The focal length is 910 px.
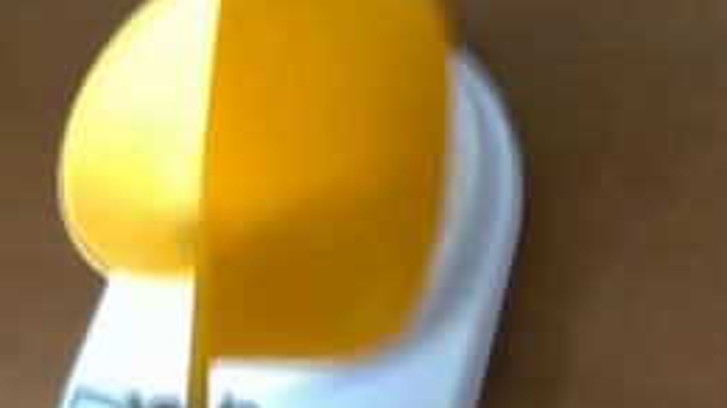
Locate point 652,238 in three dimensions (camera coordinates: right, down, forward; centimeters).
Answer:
(8.8, 1.0, 30.1)

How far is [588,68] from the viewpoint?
336mm

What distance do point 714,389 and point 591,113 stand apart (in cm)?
9.9

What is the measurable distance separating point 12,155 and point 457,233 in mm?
273

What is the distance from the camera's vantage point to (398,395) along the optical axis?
0.941 ft

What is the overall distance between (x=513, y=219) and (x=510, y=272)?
21 millimetres

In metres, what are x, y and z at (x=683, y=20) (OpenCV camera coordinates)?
(0.108, -0.064, 0.328)

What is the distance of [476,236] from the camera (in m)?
0.29

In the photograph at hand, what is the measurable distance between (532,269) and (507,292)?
0.036 feet

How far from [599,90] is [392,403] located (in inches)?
5.16

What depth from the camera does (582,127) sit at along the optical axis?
1.072 ft

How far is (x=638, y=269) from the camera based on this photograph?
299 millimetres

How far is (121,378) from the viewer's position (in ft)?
1.10

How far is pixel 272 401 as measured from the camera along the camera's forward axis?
0.30m

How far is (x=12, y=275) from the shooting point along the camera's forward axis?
0.42 metres

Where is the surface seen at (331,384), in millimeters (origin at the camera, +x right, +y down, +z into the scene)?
(-11, 57, 297)

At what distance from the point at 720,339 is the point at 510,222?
0.07 meters

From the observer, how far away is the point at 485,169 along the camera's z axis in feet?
0.98
